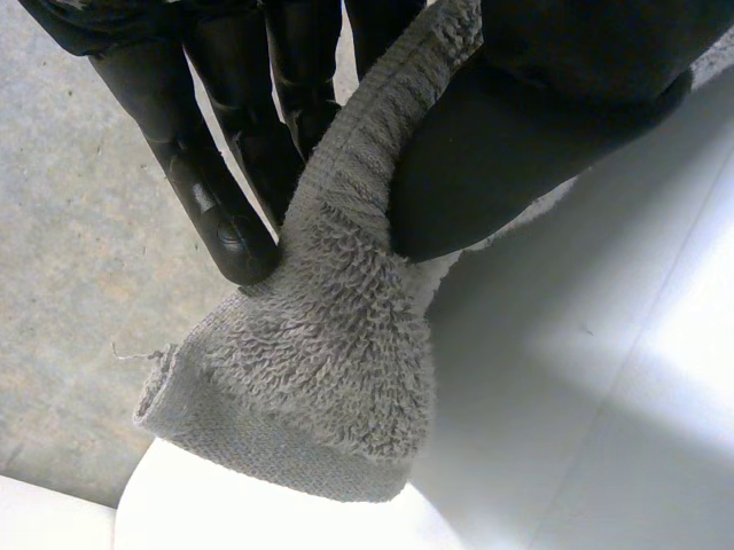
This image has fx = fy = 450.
distance from camera to point (118,124)? Approx. 21.9 in
Length of the straight line joining point (17,431) and point (108,319)? Approx. 6.7 in
Tell me the distance between point (118,124) and point (340,73). Approx. 12.5 in
Estimate the camera's range to point (17,431). Approx. 21.7 in
Quick one: depth of point (22,405)? Approx. 21.6 in
